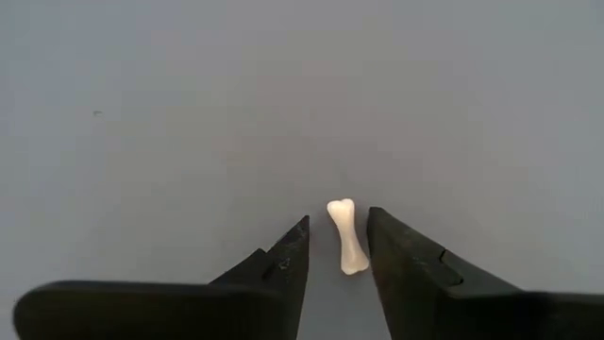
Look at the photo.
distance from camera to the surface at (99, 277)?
That's 9.8cm.
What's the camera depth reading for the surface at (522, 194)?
It's roughly 10.9cm from the lens.
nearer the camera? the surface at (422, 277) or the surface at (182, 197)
The nearer one is the surface at (422, 277).
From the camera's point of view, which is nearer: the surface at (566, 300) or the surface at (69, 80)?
The surface at (566, 300), by the look of it.
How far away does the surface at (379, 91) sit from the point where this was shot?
Looks like 11.5cm.
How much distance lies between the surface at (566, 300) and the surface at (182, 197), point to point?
My estimate is 10.0cm.
